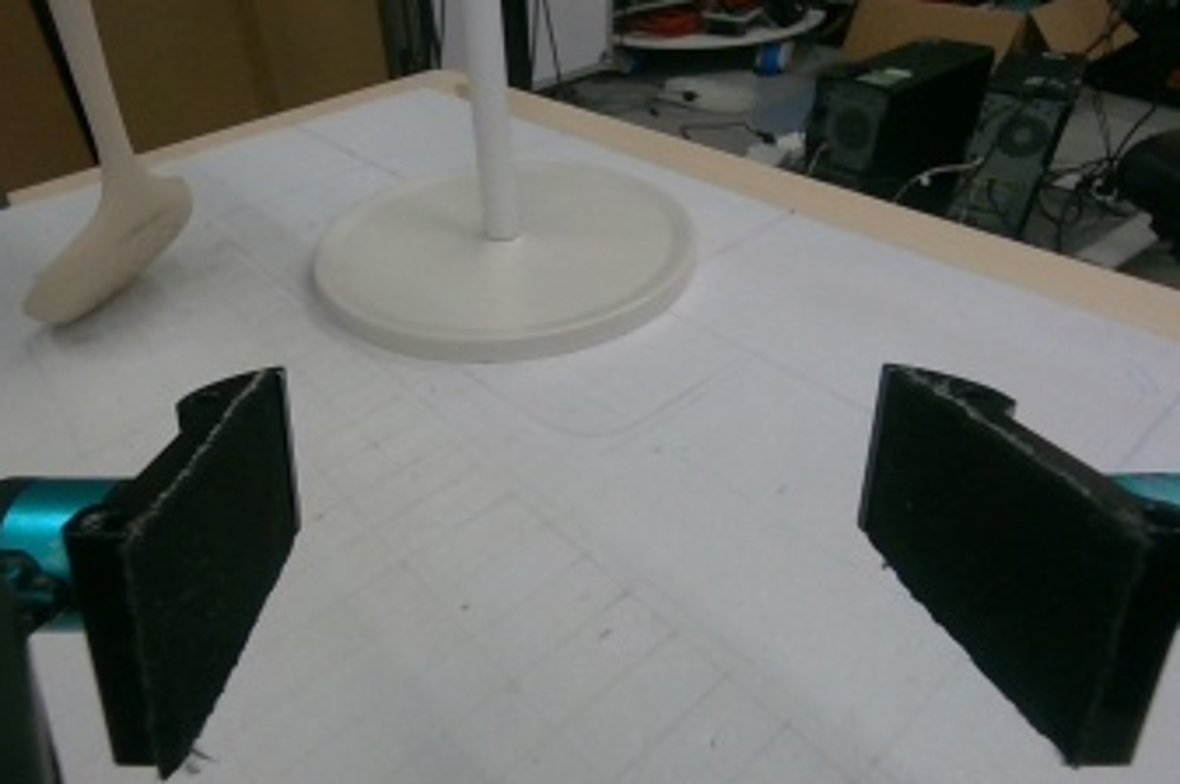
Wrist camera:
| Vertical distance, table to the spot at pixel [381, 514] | 0 inches |
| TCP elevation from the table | 5 inches |
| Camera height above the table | 8 inches |
